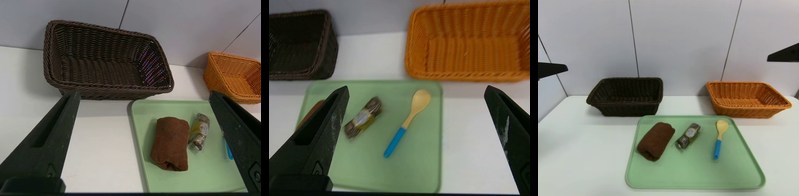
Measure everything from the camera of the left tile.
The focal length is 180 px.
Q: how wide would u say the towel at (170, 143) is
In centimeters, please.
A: About 7.8 cm.
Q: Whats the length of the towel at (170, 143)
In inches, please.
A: About 4.4 in.
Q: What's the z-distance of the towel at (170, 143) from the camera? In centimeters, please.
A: About 38.3 cm.
